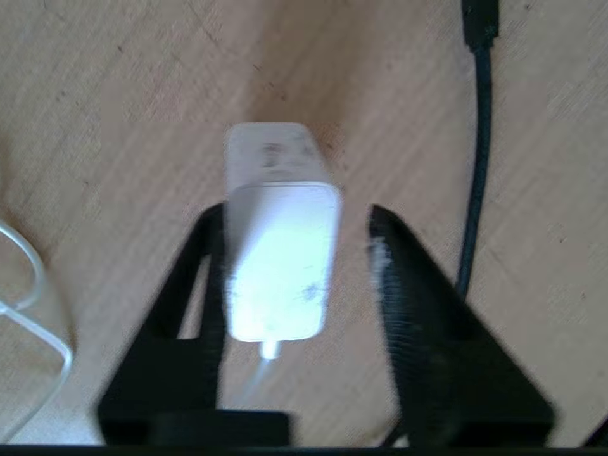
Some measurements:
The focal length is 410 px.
Ranking the white adapter at 278,253 and the spot at 453,131 by distance from the camera, which comes out farther?
A. the spot at 453,131
B. the white adapter at 278,253
=> A
Ranking the spot at 258,325 and the spot at 557,261 by distance from the camera, which comes out farther?
A. the spot at 557,261
B. the spot at 258,325
=> A
From this vantage point, how far off is the spot at 72,251?
A. 10.2 cm
B. 25.0 cm
C. 15.9 cm
=> C
Range to the spot at 486,191?
A. 18.2 cm
B. 35.8 cm
C. 70.3 cm
D. 138.1 cm
=> A
Could you estimate how far the spot at 521,111 is from the camera?
A. 31.4 cm
B. 9.7 cm
C. 17.4 cm
D. 5.4 cm
=> C
Distance of the spot at 403,121 from the lens?
A. 71.5 cm
B. 149.3 cm
C. 34.2 cm
D. 16.4 cm
=> D
